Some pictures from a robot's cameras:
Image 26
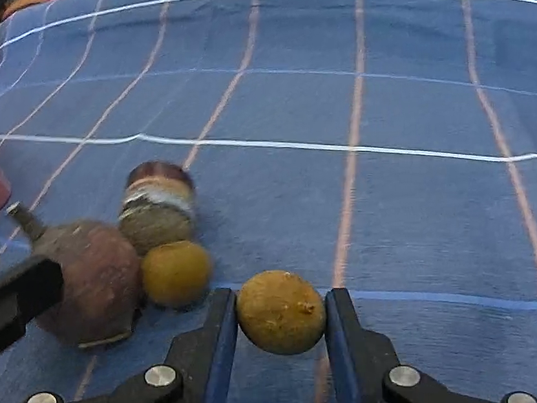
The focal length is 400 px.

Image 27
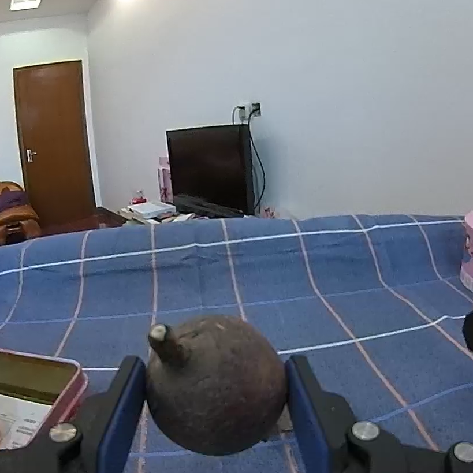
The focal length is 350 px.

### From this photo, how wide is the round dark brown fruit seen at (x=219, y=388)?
Approx. 4.4 cm.

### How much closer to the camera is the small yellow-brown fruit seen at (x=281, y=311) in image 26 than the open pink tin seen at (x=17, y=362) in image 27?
11.7 cm.

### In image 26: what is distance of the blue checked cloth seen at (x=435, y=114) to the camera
Approx. 23.2 cm.

